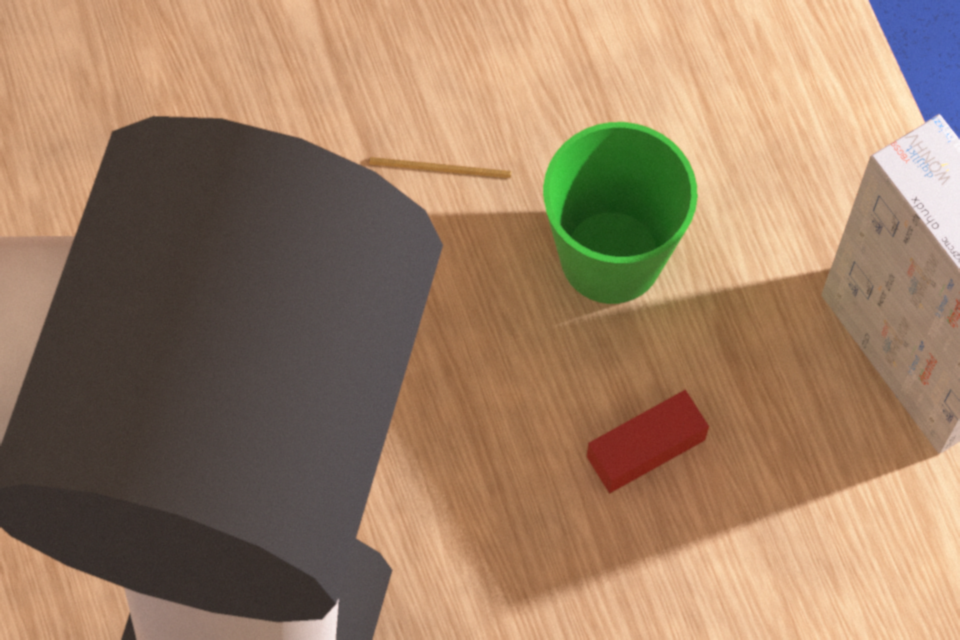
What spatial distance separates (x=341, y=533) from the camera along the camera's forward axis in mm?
639

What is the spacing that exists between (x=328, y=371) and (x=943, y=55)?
4.615ft

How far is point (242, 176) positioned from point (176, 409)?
64 millimetres

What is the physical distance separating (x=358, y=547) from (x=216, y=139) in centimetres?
36.4

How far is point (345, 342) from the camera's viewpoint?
0.636m

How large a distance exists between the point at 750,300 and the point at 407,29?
22.3cm

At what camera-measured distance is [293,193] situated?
0.635m

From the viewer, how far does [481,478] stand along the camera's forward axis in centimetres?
119.1

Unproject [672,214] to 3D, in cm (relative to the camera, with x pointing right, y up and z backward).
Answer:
(9.1, 5.0, -119.6)

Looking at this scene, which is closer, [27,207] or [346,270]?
[346,270]

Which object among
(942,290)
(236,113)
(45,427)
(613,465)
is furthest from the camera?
(236,113)

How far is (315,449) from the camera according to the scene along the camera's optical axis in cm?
62.7

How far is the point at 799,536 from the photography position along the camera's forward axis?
1.182 meters

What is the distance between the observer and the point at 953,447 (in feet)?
3.930

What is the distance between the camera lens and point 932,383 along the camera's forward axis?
45.41 inches

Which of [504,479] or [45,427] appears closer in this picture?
[45,427]

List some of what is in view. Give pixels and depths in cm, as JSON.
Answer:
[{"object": "cup", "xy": [618, 208], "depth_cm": 123.3}]

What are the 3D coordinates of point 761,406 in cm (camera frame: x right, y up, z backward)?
(13.4, -4.1, -120.5)
